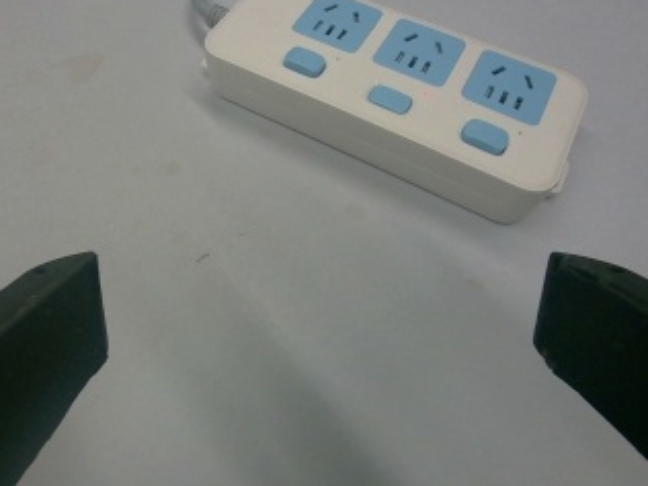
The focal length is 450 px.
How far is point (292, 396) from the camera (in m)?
0.165
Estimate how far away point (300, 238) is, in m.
0.194
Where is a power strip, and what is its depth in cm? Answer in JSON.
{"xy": [452, 111], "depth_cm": 18.6}
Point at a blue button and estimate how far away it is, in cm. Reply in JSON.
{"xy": [484, 134], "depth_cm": 17.8}
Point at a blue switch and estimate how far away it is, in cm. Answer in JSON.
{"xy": [384, 97], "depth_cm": 19.0}
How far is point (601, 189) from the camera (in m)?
0.202
